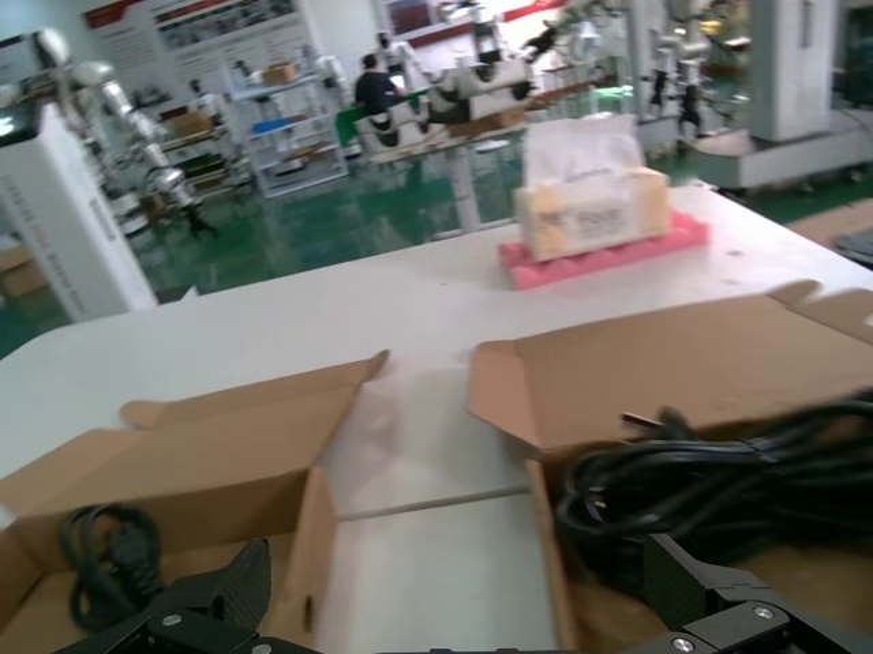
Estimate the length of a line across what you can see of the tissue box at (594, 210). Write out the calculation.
Actual size ≈ 8.1 cm
Edge pixels: (587, 176), (602, 247)
Apparent size = √((602 − 587)² + (247 − 176)²) = 73 px
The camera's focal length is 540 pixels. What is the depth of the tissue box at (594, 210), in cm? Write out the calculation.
Depth = focal length × actual size ÷ apparent size = 540 × 8.1 ÷ 73 = 59.9 cm
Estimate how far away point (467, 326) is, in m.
0.59
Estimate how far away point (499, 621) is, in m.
0.29
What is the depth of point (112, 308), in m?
2.35
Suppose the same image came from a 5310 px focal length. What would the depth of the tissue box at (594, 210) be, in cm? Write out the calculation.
Depth = focal length × actual size ÷ apparent size = 5310 × 8.1 ÷ 73 = 589.2 cm
